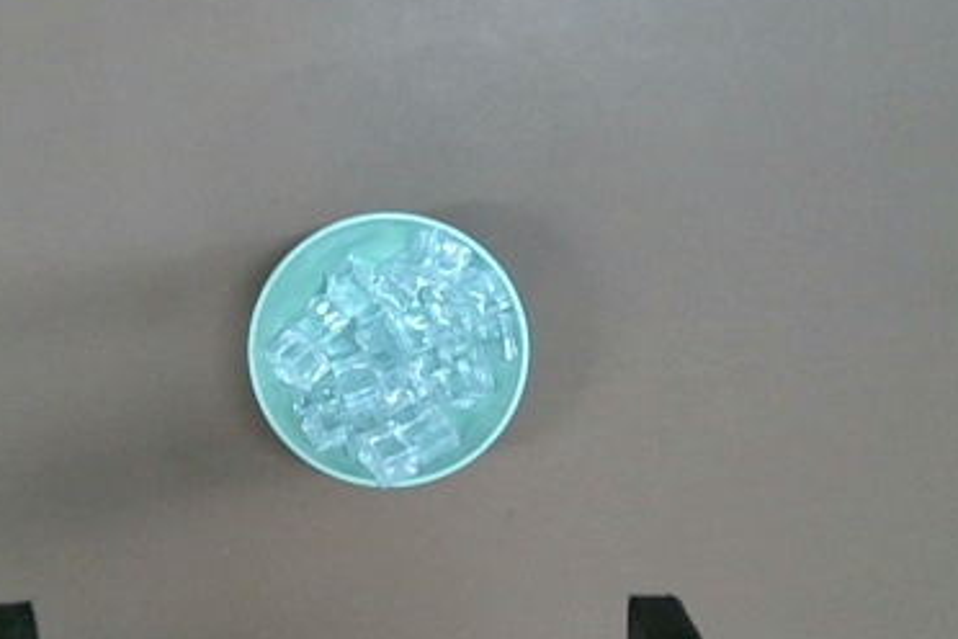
Locate any ice with one point.
[395, 351]
